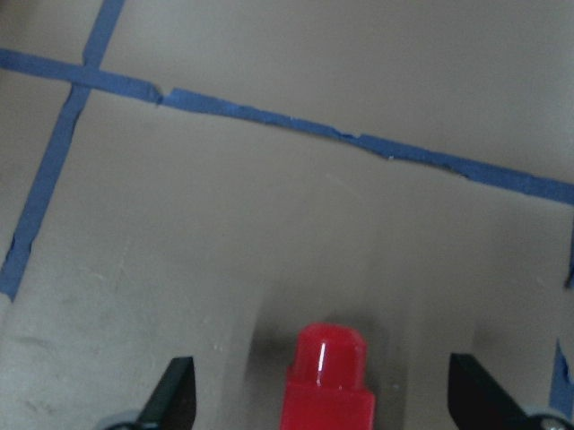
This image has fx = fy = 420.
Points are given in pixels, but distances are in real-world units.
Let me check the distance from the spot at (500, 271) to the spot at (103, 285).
17.4 cm
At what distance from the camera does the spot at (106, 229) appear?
18.5 cm
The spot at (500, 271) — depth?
18.3 cm
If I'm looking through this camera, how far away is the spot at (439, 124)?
19.4 cm
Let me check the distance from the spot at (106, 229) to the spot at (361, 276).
11.5 cm
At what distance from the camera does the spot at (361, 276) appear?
18.2 cm
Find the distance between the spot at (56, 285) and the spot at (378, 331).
14.1 cm
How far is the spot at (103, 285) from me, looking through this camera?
18.1 cm
